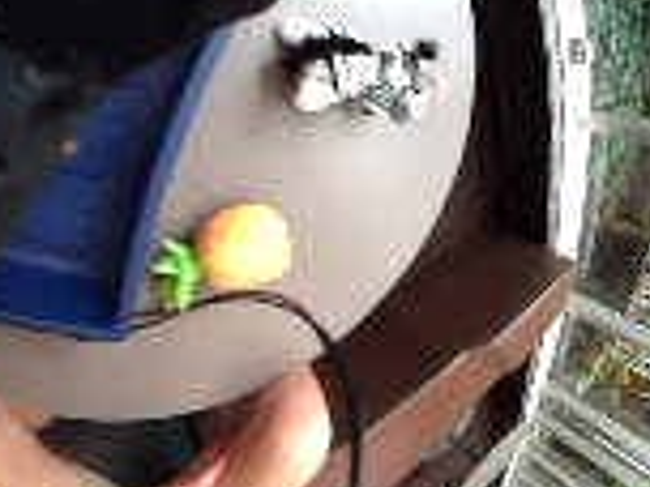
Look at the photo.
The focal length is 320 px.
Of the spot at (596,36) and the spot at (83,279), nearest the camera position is the spot at (83,279).
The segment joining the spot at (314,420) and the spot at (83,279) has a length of 14 inches.
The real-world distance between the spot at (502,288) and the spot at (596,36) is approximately 44 inches.
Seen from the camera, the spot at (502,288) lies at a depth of 41 inches.
